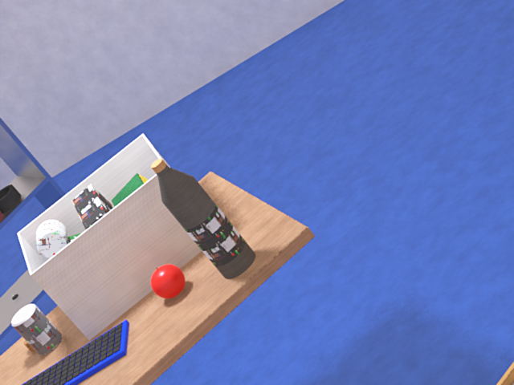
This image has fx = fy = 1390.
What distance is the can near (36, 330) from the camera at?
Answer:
3.32 m
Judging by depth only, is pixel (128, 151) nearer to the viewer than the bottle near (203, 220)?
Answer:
no
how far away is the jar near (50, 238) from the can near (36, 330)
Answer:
0.22 m
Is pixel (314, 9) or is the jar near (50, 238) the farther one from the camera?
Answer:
pixel (314, 9)
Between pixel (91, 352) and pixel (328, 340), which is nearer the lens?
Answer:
pixel (91, 352)
